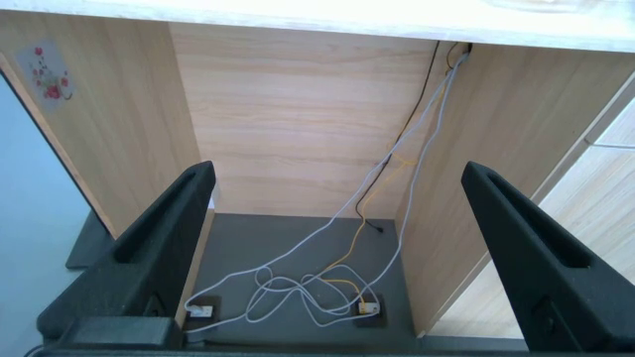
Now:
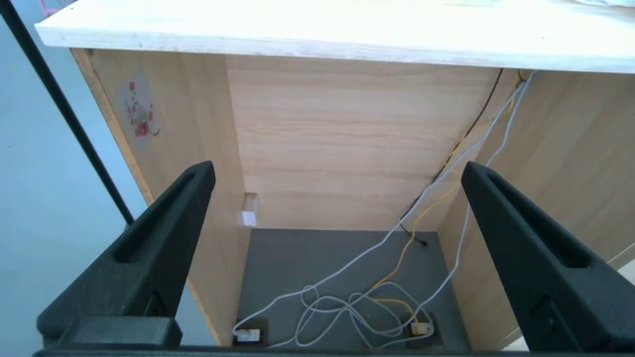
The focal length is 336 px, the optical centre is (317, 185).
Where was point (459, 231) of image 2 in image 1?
[408, 217]
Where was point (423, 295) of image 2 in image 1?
[370, 275]
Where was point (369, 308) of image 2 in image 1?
[320, 289]
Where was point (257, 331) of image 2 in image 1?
[210, 308]
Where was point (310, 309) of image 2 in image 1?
[262, 288]
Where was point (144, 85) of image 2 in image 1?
[55, 53]
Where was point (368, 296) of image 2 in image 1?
[320, 277]
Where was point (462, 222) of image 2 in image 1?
[406, 207]
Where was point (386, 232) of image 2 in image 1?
[340, 218]
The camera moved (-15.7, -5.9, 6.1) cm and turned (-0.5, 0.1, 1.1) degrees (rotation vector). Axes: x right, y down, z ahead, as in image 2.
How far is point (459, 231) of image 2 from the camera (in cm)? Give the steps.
Same point in image 1: (408, 217)
Lens distortion: small
Corrected for the turn = (408, 217) rotated by (0.5, -0.1, -1.1) degrees = (408, 212)
Shift in x = 408 - 459 = -51 px
Pixels from centre = 408 - 317 = 91 px
Depth = (focal length * move right - pixels from centre * move ahead) / shift = (336 * (-15.7) - 91 * 6.1) / (-51) = (-5275.2 - 555.1) / (-51) = -5830.3 / (-51) = 114.3 cm
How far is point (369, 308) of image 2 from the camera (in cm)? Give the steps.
Same point in image 1: (320, 289)
Lens distortion: small
Corrected for the turn = (320, 289) rotated by (0.5, -0.1, -1.1) degrees = (321, 286)
Shift in x = 321 - 369 = -48 px
Pixels from centre = 321 - 317 = 4 px
Depth = (focal length * move right - pixels from centre * move ahead) / shift = (336 * (-15.7) - 4 * 6.1) / (-48) = (-5275.2 - 24.4) / (-48) = -5299.6 / (-48) = 110.4 cm
